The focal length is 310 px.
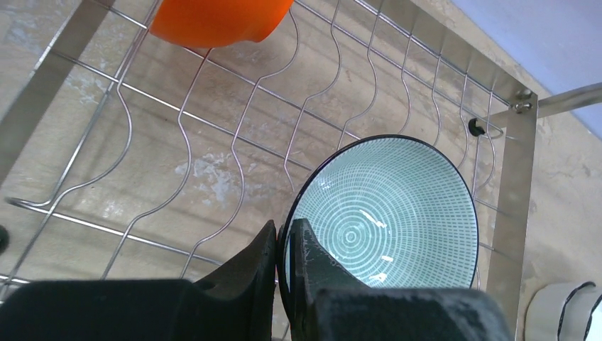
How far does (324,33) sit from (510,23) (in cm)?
29.6

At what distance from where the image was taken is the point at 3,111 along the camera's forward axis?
19.5 cm

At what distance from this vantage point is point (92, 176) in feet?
0.689

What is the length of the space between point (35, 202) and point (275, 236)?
182mm

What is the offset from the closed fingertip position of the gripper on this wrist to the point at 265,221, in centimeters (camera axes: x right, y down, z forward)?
(-2.6, 1.5, 10.7)

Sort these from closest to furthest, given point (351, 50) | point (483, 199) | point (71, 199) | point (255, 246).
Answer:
1. point (255, 246)
2. point (71, 199)
3. point (351, 50)
4. point (483, 199)

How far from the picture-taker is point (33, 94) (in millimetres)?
203

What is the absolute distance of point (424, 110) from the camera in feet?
1.135

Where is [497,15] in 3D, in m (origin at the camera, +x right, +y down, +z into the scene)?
(0.262, -0.216, 0.412)

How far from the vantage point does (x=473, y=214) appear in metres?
0.161

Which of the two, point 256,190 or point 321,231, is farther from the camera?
point 256,190

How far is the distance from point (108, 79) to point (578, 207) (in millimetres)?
602

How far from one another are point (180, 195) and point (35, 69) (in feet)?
0.417

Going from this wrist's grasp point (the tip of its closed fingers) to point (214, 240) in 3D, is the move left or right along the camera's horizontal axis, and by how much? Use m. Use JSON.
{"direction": "left", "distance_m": 0.063}

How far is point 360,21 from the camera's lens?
32.6 centimetres

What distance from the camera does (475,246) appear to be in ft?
0.530

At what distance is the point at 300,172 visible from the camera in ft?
0.899

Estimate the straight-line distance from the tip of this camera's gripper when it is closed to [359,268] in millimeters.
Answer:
52

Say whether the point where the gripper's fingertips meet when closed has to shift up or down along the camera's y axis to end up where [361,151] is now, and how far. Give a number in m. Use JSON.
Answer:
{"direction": "up", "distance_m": 0.036}

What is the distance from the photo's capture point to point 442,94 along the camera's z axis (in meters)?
0.360

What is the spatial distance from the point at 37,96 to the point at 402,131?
1.018 feet

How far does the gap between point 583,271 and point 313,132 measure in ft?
1.471

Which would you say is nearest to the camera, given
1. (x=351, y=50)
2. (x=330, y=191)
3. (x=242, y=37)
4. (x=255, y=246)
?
(x=255, y=246)

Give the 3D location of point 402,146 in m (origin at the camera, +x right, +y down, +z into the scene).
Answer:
(0.048, -0.013, 0.152)

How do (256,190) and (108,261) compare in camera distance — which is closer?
(108,261)

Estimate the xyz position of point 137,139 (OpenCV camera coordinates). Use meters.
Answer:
(-0.125, -0.025, 0.225)

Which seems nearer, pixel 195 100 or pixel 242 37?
pixel 242 37
